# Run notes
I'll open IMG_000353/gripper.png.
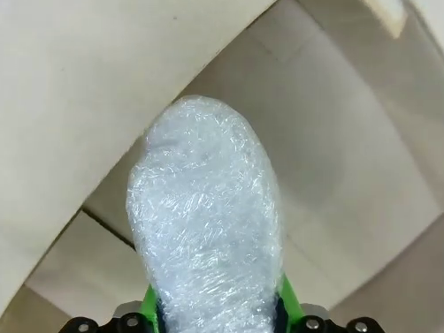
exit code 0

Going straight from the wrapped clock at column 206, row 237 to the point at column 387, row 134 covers 18.7 cm.
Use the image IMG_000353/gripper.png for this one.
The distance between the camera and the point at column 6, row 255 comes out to 12.4 cm.
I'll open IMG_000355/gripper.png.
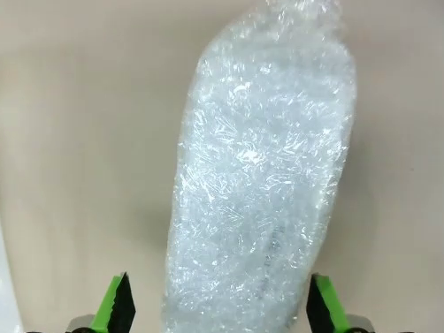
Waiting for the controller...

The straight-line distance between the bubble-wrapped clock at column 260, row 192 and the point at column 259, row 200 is 0.3 cm.
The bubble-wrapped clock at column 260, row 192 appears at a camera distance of 9.7 cm.
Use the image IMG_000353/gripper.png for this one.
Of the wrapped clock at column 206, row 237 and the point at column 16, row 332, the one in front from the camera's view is the wrapped clock at column 206, row 237.
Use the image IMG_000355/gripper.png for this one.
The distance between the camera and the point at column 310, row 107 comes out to 9.0 cm.
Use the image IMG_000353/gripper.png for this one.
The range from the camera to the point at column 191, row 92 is 20.8 cm.
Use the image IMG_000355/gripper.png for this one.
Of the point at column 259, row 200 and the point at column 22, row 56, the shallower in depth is the point at column 259, row 200.
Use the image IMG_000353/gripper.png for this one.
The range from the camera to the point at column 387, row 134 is 22.7 cm.
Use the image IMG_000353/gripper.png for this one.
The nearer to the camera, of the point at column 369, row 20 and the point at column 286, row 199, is the point at column 369, row 20.
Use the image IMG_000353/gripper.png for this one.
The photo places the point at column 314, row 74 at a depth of 21.0 cm.
